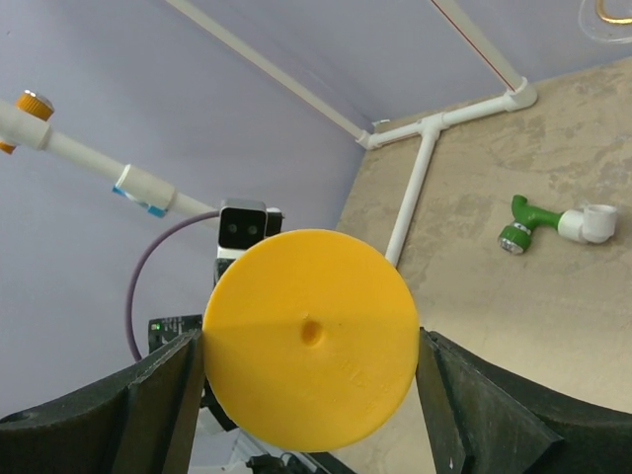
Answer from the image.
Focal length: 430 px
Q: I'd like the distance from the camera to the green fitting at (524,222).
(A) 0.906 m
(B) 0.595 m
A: (B) 0.595 m
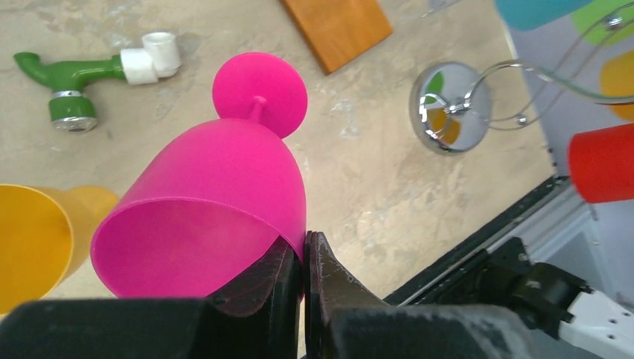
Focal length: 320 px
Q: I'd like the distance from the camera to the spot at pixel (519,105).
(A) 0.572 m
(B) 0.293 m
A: (A) 0.572 m
